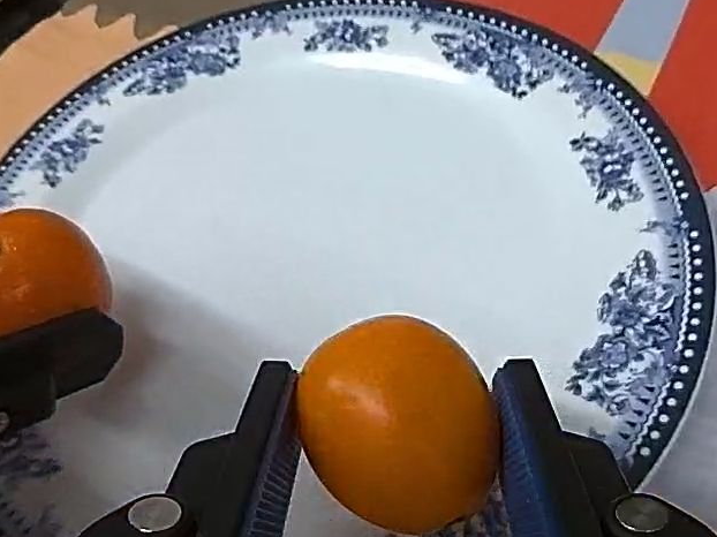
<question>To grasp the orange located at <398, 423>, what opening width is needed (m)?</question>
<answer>0.031 metres</answer>
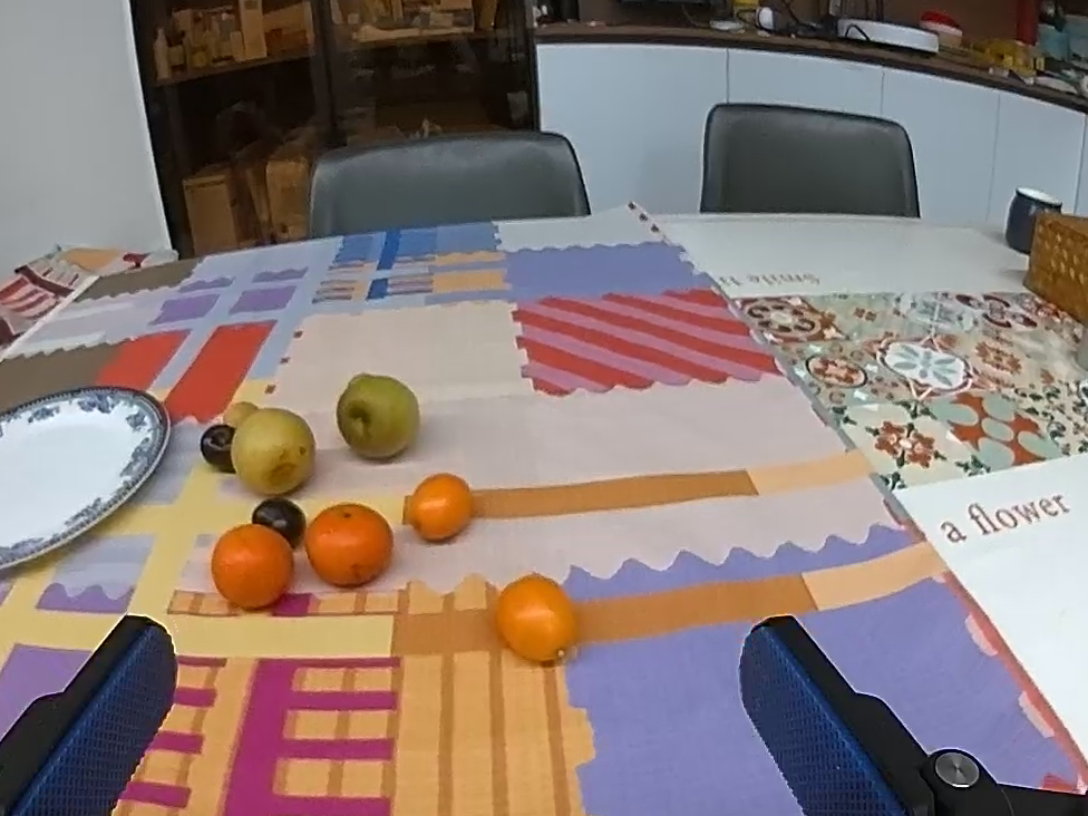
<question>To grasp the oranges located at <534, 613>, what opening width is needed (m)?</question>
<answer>0.034 metres</answer>
